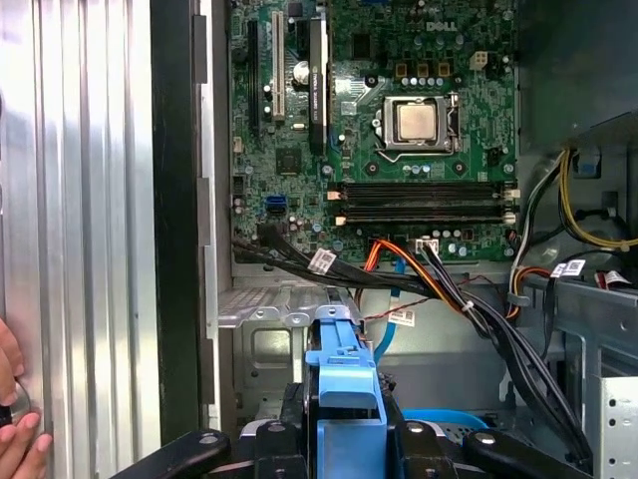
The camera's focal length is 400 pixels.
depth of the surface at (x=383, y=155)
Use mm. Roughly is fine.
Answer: 333
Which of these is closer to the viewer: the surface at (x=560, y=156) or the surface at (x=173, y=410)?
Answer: surface at (x=173, y=410)
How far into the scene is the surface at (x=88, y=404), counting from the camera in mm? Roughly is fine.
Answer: 358
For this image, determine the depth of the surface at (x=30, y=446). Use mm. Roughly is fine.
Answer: 351
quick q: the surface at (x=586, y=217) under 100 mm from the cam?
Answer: Nope.
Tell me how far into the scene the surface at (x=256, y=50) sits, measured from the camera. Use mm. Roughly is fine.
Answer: 330
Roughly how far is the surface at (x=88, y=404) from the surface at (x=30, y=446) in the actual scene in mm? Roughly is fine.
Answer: 60
